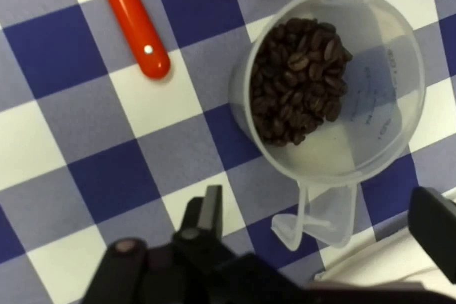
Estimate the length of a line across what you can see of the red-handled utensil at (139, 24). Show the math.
Physical span ≈ 1.8 cm
Edge pixels: (122, 33), (150, 19)
Span in pixels = √((150 - 122)² + (33 - 19)²) = 31 px
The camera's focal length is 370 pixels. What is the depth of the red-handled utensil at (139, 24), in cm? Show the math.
Depth = focal length × physical span / span in pixels = 370 × 1.8 / 31 = 21.5 cm
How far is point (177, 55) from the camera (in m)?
0.226
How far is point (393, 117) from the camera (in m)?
0.216
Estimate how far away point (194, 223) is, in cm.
12.9
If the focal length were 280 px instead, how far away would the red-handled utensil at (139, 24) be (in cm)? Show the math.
Depth = focal length × physical span / span in pixels = 280 × 1.8 / 31 = 16.3 cm
